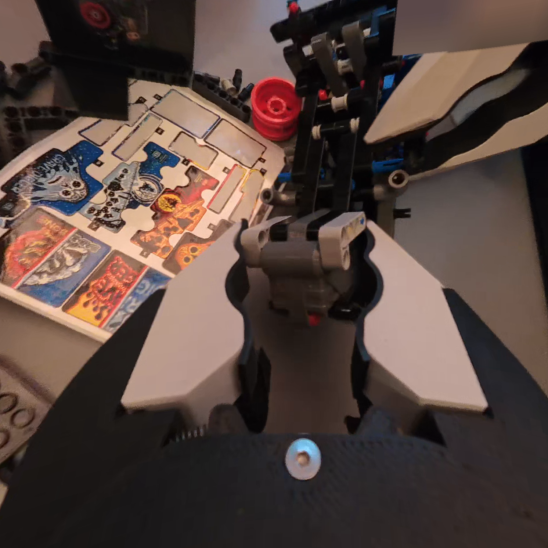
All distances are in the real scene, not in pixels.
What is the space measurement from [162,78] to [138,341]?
0.548 feet

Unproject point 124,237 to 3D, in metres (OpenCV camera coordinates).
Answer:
(-0.070, -0.019, 0.148)

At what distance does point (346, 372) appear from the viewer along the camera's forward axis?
6.39 inches

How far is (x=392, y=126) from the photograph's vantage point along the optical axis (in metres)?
0.11

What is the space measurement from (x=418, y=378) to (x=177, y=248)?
0.412ft

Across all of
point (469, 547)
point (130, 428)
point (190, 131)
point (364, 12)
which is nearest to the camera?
point (469, 547)

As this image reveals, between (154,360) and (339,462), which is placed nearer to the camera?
(339,462)

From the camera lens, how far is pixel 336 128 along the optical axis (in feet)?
0.44

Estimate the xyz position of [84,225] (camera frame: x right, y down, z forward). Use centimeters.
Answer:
(-8.5, -2.3, 14.3)

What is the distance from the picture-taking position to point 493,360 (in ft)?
0.22

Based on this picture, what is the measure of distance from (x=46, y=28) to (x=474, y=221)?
0.30 meters

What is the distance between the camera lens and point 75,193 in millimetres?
145

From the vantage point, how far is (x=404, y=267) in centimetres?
9.6

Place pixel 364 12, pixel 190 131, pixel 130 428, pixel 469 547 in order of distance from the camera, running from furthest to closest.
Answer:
pixel 190 131
pixel 364 12
pixel 130 428
pixel 469 547

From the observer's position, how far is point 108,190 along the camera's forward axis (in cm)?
15.2

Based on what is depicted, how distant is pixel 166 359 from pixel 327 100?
139 mm

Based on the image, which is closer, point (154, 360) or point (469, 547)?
point (469, 547)

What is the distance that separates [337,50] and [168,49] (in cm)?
9.7

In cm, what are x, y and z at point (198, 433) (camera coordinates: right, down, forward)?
(-1.6, 3.5, 7.1)

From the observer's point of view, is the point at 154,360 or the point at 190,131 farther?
the point at 190,131

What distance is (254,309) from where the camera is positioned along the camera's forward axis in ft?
0.52

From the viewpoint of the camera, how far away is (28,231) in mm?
135
